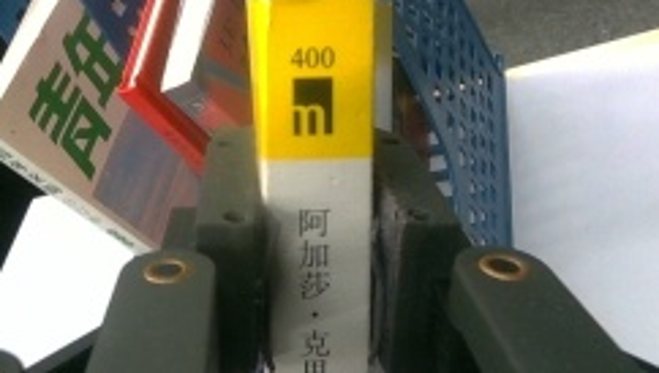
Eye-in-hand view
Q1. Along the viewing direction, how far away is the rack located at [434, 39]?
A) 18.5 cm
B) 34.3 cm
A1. B

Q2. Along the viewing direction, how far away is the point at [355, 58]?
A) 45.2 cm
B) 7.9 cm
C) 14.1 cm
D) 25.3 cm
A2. B

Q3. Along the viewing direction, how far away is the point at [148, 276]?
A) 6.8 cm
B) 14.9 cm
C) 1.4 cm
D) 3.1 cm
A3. A

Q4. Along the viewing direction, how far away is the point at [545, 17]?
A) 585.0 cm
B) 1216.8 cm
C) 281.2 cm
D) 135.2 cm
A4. D

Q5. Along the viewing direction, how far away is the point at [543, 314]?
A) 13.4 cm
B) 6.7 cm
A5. B

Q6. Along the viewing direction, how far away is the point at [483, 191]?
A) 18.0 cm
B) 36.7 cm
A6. B

